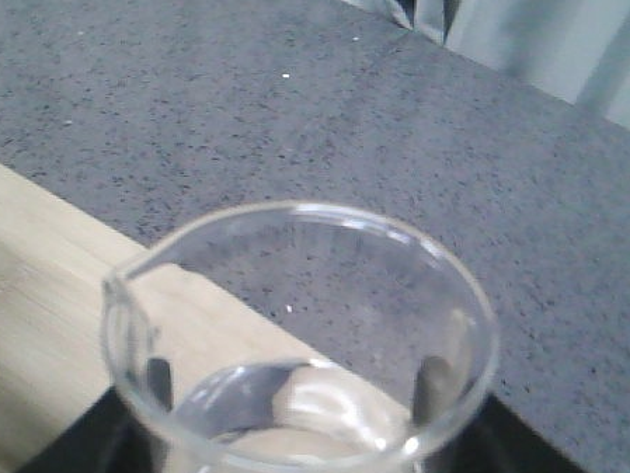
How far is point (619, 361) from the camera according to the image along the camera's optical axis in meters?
0.33

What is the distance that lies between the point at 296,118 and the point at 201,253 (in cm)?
26.2

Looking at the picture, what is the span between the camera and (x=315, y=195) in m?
0.36

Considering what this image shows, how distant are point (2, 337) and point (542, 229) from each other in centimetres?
28.1

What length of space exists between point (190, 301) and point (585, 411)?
0.730 ft

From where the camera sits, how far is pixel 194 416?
10.4 centimetres

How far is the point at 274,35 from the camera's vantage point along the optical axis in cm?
47.9

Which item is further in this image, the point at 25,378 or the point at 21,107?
the point at 21,107

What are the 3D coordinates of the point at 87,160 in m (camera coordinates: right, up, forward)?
(-0.114, 0.038, 0.343)

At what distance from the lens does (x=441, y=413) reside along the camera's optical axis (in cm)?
10.3

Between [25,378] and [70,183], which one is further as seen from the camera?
[70,183]

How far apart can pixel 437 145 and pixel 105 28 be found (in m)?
0.22

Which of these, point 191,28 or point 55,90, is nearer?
point 55,90

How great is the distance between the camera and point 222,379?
0.12 metres

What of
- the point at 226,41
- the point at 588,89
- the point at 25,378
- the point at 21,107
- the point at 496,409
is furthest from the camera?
the point at 588,89

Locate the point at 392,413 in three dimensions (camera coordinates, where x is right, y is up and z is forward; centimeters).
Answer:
(1.2, -2.8, 10.9)

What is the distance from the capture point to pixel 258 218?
0.17 m

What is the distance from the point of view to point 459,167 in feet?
1.36

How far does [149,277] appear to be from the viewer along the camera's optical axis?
137 millimetres

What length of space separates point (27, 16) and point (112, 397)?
1.297 feet

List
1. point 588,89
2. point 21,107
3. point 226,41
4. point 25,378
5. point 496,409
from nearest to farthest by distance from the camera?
point 496,409 < point 25,378 < point 21,107 < point 226,41 < point 588,89

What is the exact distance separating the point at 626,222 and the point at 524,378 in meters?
0.15

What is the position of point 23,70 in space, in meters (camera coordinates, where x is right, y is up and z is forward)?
(-0.164, 0.093, 0.384)
